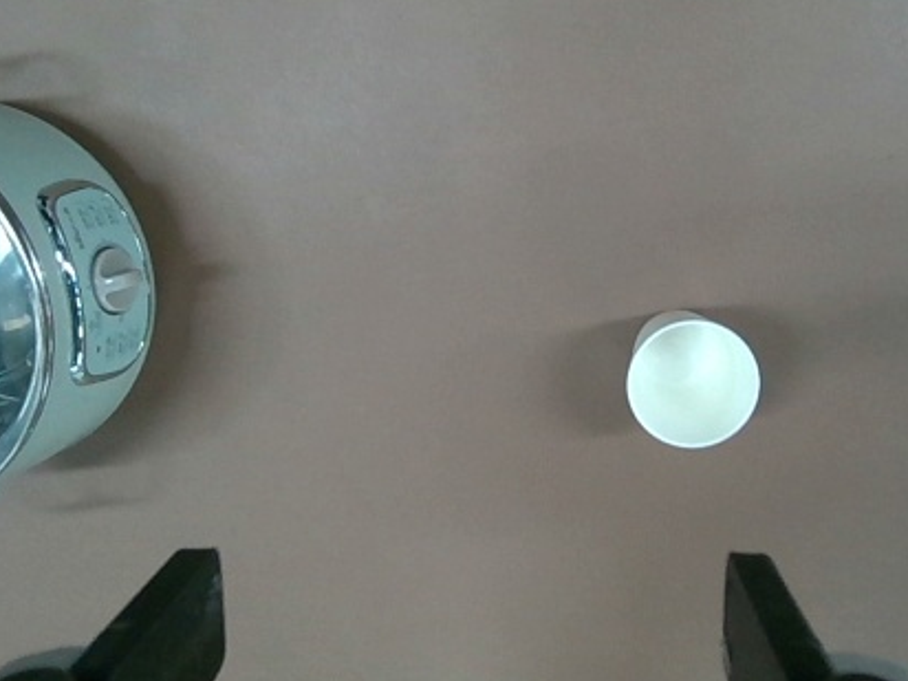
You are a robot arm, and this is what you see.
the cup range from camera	19.6 inches
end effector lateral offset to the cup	right 4.2 inches
